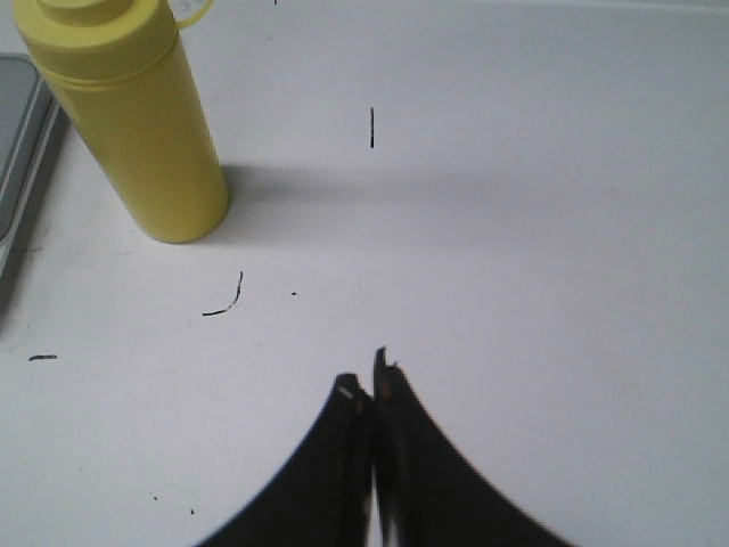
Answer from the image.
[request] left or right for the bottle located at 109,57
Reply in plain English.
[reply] Compared with the jaws, the bottle located at 109,57 is off to the left.
